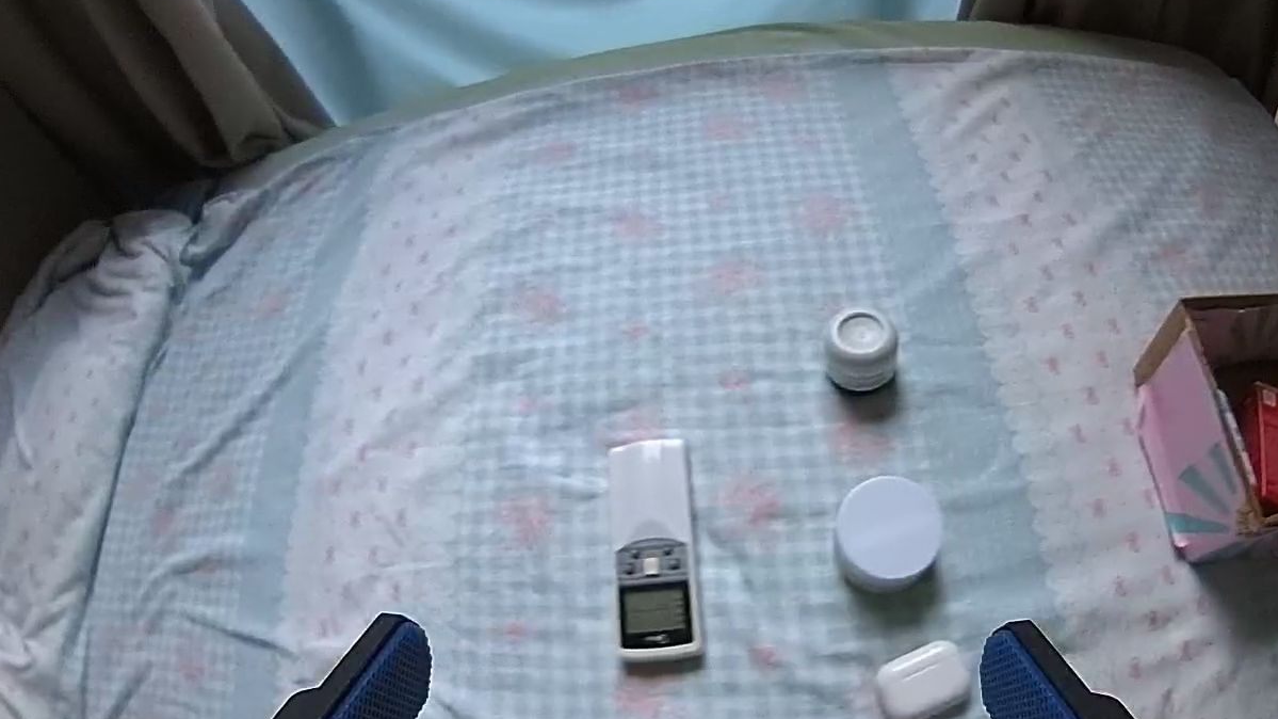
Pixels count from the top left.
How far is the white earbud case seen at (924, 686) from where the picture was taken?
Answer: 37.5 centimetres
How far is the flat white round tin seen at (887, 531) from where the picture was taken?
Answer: 39.8 centimetres
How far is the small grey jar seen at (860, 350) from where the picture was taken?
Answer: 45.3 centimetres
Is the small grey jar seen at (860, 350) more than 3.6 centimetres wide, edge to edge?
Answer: Yes
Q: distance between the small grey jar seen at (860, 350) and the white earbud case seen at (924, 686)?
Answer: 23.2 centimetres
